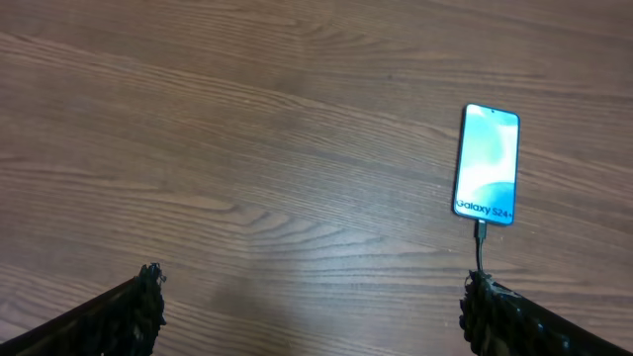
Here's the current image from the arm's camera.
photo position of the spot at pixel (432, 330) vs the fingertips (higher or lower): lower
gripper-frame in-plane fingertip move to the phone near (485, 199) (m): right: 0.210 / down: 0.127
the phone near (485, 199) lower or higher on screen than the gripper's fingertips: higher
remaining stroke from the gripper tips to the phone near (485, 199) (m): 0.278
